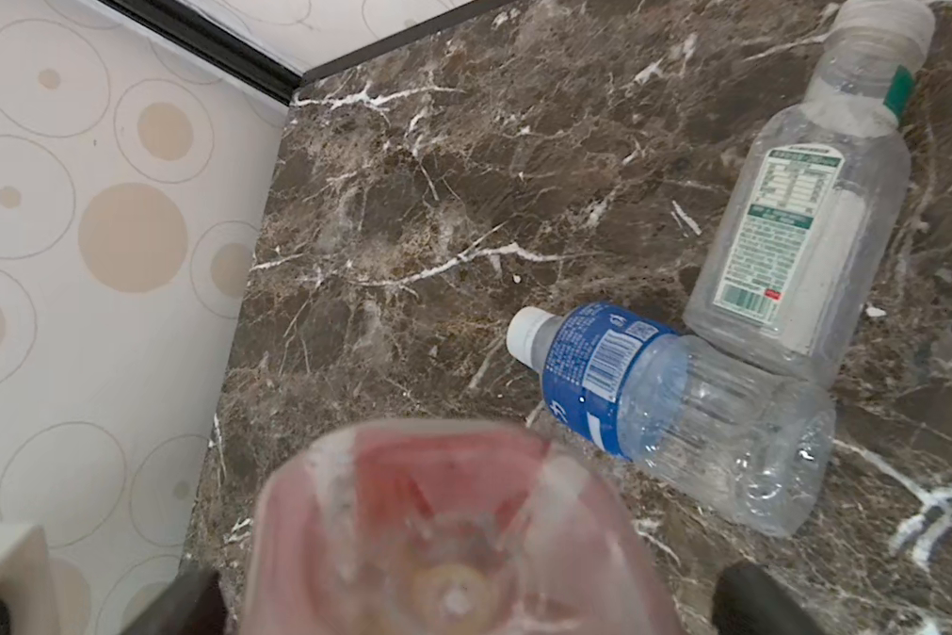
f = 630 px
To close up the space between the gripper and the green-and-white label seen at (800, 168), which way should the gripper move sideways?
right
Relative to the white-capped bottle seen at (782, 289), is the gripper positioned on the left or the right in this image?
left
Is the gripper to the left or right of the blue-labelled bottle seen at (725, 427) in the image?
left
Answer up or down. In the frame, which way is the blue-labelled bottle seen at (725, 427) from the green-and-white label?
down
